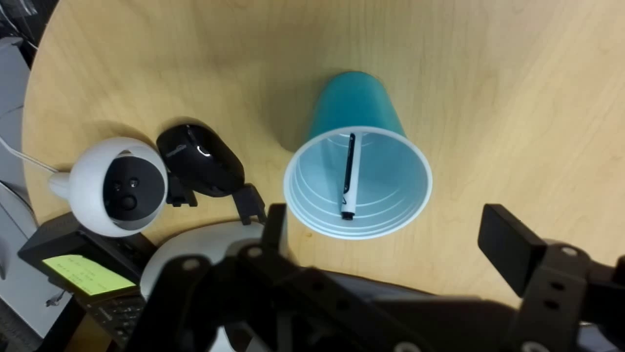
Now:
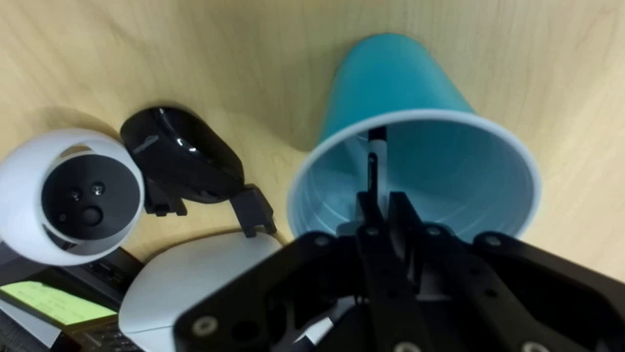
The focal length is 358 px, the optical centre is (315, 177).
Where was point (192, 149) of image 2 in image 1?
[208, 155]
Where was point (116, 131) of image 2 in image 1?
[151, 139]
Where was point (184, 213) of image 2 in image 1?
[195, 204]
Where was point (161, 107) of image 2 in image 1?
[187, 124]
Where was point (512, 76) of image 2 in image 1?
[435, 111]
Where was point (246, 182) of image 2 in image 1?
[245, 181]
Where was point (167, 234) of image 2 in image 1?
[179, 222]
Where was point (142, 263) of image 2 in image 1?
[156, 246]
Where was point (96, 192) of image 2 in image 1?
[132, 185]
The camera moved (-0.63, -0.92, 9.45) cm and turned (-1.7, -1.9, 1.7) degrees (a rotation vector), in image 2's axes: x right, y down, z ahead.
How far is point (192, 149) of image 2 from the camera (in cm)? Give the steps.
Same point in image 1: (208, 155)
Lens distortion: small
Corrected for the turn = (208, 155) rotated by (1.7, 1.9, -1.7) degrees = (220, 148)
Shift in x = 220 - 192 = 28 px
Pixels from centre = 220 - 315 = -95 px
Depth = (focal length × move right - pixels from centre × move ahead) / shift = (358 × (-0.63) - (-95) × 9.45) / 28 = (-225.54 - (-897.75)) / 28 = 672.21 / 28 = 24.0 cm
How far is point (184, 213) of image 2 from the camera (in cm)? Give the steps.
Same point in image 1: (195, 204)
Lens distortion: small
Corrected for the turn = (195, 204) rotated by (1.7, 1.9, -1.7) degrees = (209, 196)
Shift in x = 209 - 184 = 25 px
Pixels from centre = 209 - 315 = -106 px
Depth = (focal length × move right - pixels from centre × move ahead) / shift = (358 × (-0.63) - (-106) × 9.45) / 25 = (-225.54 - (-1001.7)) / 25 = 776.16 / 25 = 31.0 cm
